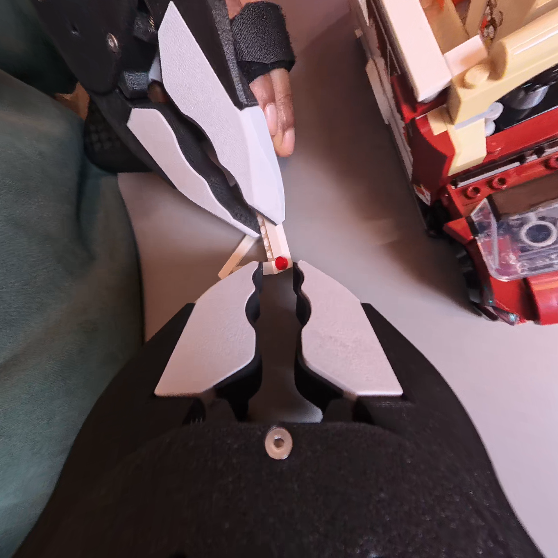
Seen from the camera, which is farther off, the spot at pixel <17, 91> or the spot at pixel <521, 438>?
spot at pixel <17, 91>
Find the distance between the spot at pixel <275, 80> and the camera. In inches, please.
4.5
Tell me the distance between the spot at pixel <14, 351> and the spot at pixel <521, 438>. In inches, please.
11.4
